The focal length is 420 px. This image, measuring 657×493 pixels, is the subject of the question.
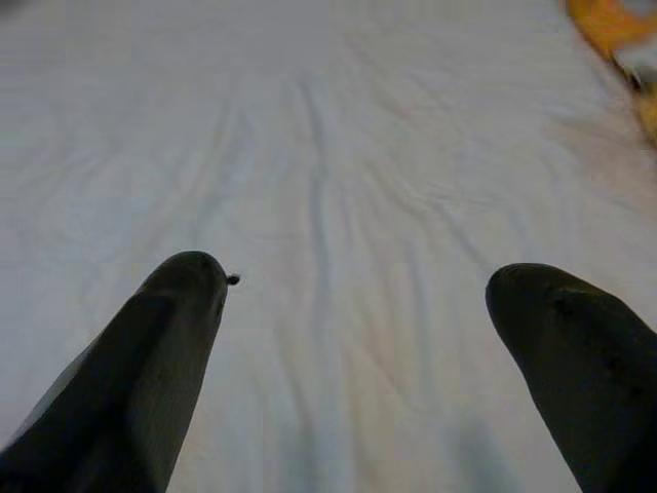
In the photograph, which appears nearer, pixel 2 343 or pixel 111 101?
pixel 2 343

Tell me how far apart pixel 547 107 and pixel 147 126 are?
0.383m

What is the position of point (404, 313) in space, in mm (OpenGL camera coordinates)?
(46, -43, -253)

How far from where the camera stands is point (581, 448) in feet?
0.237

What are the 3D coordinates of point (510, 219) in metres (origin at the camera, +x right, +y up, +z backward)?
(0.129, 0.017, -0.296)

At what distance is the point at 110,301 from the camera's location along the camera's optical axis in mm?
274

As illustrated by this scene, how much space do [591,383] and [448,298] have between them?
0.193 m

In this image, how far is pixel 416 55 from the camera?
1.533 feet

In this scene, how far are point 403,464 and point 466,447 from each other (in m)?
0.032

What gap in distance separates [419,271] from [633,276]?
0.132m

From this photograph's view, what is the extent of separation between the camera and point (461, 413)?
21.6 cm

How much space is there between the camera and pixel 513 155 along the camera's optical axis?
0.343 meters

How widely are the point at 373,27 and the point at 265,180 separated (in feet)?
1.006

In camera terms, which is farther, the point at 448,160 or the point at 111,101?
the point at 111,101

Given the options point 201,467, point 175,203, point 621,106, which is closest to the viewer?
point 201,467

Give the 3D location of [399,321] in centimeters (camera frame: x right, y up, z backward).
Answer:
(4.2, -4.8, -25.0)

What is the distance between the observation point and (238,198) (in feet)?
1.077

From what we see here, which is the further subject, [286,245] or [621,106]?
[621,106]

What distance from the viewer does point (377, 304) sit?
259 millimetres

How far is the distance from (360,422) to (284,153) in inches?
9.08

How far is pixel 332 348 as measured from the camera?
24.3 cm

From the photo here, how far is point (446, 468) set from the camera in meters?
0.203

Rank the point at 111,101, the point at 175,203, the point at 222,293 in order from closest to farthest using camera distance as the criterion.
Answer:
the point at 222,293, the point at 175,203, the point at 111,101
